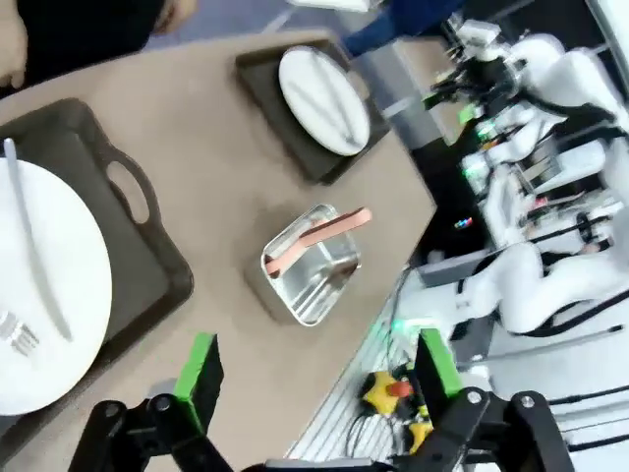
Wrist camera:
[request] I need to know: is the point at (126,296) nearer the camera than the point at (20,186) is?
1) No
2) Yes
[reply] 1
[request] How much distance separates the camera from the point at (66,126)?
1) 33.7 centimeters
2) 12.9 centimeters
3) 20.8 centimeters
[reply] 1
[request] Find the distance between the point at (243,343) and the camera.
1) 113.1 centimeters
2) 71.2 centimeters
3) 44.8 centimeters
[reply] 3
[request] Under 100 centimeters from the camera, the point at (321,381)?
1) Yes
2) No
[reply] 1
